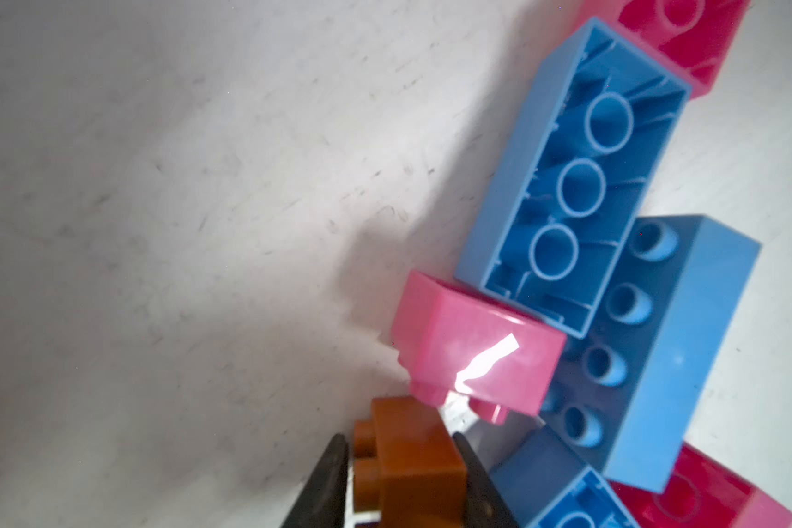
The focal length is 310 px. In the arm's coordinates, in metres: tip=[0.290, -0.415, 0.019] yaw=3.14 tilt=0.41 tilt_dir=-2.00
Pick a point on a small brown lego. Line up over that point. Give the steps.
Small brown lego: pixel (414, 484)
Where the gripper would land: (396, 447)
Offset right in the image: about -0.001 m
Offset up in the image: about 0.011 m (measured parallel to the ground, though from here the point appears below the landing spot)
Image right, in the arm's axes = (cos(yaw), sin(yaw)) = (cos(3.14), sin(3.14)) = (-1.000, 0.002)
Image up, in the arm's axes = (-sin(yaw), cos(yaw)) = (-0.002, -1.000)
Move = offset right * image right + offset up * image up = -0.001 * (-1.000, 0.002) + 0.011 * (-0.002, -1.000) = (0.001, -0.011) m
Goal = tip + move = (0.290, -0.415) + (0.001, -0.011) = (0.291, -0.426) m
Length of the move = sqrt(0.001^2 + (-0.011)^2) = 0.011 m
Lined up already (within 0.02 m)? 0.011 < 0.02, so yes
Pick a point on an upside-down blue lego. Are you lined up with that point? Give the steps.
Upside-down blue lego: pixel (574, 182)
Where the gripper would land: (396, 447)
Offset right in the image: about 0.044 m
Offset up in the image: about 0.073 m
Image right, in the arm's axes = (cos(yaw), sin(yaw)) = (cos(3.14), sin(3.14)) = (-1.000, 0.002)
Image up, in the arm's axes = (-sin(yaw), cos(yaw)) = (-0.002, -1.000)
Move = offset right * image right + offset up * image up = 0.044 * (-1.000, 0.002) + 0.073 * (-0.002, -1.000) = (-0.044, -0.073) m
Goal = tip + move = (0.290, -0.415) + (-0.044, -0.073) = (0.246, -0.488) m
Length of the move = sqrt((-0.044)^2 + (-0.073)^2) = 0.085 m
Lined up (within 0.02 m)? 0.085 >= 0.02, so no
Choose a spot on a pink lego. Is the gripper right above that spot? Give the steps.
Pink lego: pixel (477, 355)
Where the gripper would land: (396, 447)
Offset right in the image: about 0.013 m
Offset up in the image: about 0.037 m
Image right, in the arm's axes = (cos(yaw), sin(yaw)) = (cos(3.14), sin(3.14)) = (-1.000, 0.002)
Image up, in the arm's axes = (-sin(yaw), cos(yaw)) = (-0.002, -1.000)
Move = offset right * image right + offset up * image up = 0.013 * (-1.000, 0.002) + 0.037 * (-0.002, -1.000) = (-0.013, -0.037) m
Goal = tip + move = (0.290, -0.415) + (-0.013, -0.037) = (0.277, -0.452) m
Length of the move = sqrt((-0.013)^2 + (-0.037)^2) = 0.039 m
Lined up (within 0.02 m)? 0.039 >= 0.02, so no
